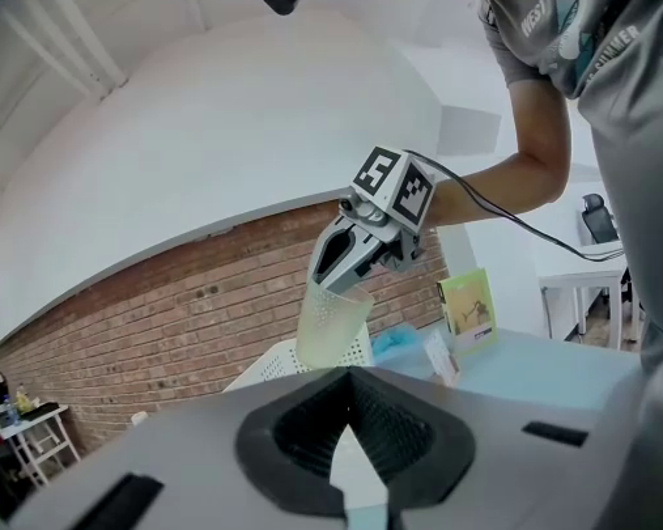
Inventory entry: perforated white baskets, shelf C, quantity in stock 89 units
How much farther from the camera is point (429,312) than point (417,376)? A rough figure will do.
approximately 36 cm
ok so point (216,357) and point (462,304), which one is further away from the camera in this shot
point (216,357)
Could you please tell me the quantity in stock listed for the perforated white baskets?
89 units
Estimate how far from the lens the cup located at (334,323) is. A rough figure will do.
approximately 22 cm
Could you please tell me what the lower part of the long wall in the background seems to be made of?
It seems to be made of reddish-brown bricks.
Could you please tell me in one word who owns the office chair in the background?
Unknown
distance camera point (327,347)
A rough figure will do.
approximately 23 cm
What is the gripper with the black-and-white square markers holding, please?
A pale translucent cup
